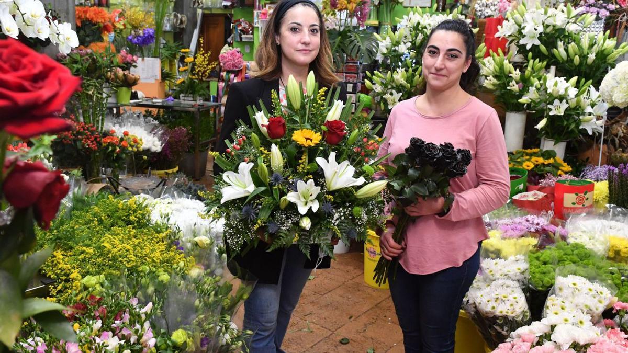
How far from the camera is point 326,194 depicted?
6.02 ft

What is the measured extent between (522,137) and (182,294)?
3117 millimetres

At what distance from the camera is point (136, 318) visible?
1.43 metres

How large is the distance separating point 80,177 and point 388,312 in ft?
6.54

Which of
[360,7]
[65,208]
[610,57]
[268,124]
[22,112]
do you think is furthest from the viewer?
[360,7]

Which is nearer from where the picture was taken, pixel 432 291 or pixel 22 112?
pixel 22 112

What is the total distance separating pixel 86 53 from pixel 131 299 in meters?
3.13

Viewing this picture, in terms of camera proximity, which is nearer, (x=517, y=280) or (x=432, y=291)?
(x=432, y=291)

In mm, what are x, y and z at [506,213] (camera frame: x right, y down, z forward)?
(1076, 205, 3297)

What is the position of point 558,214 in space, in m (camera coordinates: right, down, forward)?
(1.38, 0.22, 3.33)

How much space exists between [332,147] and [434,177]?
36 cm

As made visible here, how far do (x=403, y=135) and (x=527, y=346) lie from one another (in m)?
0.85

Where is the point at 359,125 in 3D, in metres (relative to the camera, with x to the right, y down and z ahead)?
(0.15, -0.17, 2.00)

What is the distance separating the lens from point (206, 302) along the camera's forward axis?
63.8 inches

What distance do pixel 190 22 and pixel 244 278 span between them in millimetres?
10037

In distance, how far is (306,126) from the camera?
6.07ft

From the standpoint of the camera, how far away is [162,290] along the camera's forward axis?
5.31ft

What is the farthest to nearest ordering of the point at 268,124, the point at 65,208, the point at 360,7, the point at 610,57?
the point at 360,7
the point at 610,57
the point at 65,208
the point at 268,124

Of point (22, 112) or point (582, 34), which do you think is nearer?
point (22, 112)

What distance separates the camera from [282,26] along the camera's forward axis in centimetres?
232

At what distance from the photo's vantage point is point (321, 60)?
2.46m

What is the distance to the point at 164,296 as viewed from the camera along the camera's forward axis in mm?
1577

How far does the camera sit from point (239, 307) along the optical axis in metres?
1.81
